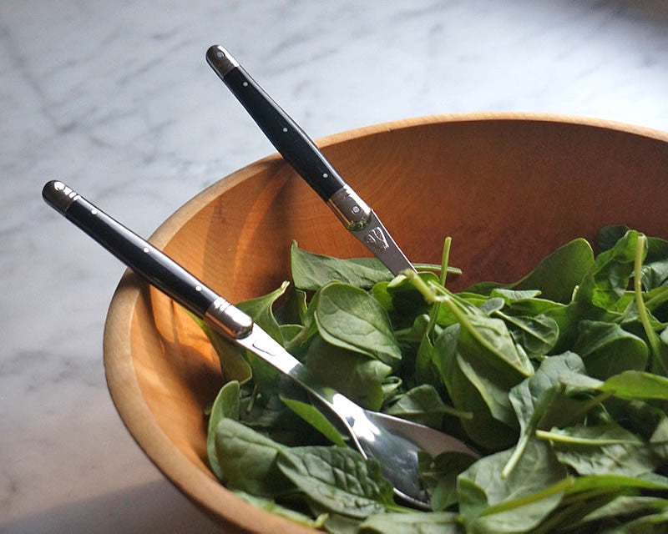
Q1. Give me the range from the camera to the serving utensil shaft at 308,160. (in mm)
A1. 622 mm

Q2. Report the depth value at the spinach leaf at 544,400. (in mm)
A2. 535 mm

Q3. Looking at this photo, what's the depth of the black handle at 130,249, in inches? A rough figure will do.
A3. 22 in

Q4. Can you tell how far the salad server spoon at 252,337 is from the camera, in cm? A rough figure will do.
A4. 57 cm

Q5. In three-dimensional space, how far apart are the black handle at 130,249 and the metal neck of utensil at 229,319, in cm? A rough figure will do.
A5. 5 cm

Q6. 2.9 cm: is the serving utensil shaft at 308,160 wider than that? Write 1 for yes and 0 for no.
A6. 0

